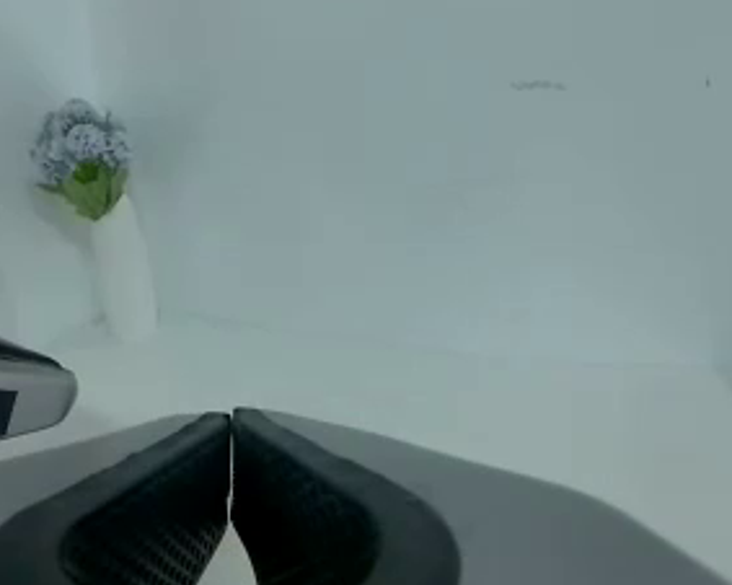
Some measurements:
the spot at [42, 252] camera distance = 40.6 centimeters
nearest to cam (the spot at [203, 296]|the spot at [156, 78]) = the spot at [156, 78]
estimated depth of the spot at [451, 267] = 43.6 centimeters
camera proximity the spot at [562, 381] vs the spot at [536, 107] = the spot at [536, 107]
distance camera to the spot at [314, 210] = 44.2 centimeters
